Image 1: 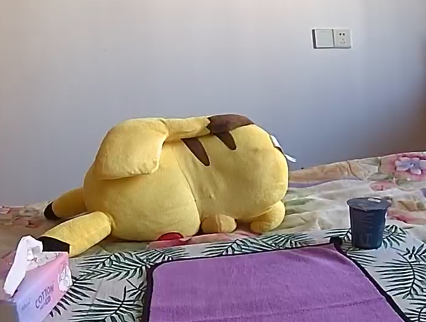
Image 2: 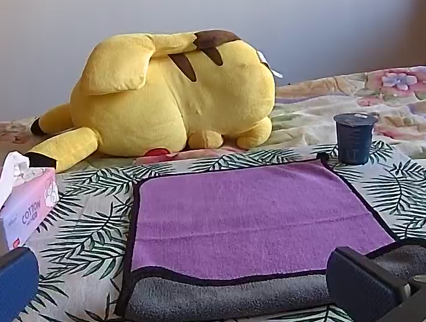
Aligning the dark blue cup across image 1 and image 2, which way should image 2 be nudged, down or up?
down

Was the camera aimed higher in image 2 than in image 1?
no

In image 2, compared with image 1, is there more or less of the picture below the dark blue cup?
more

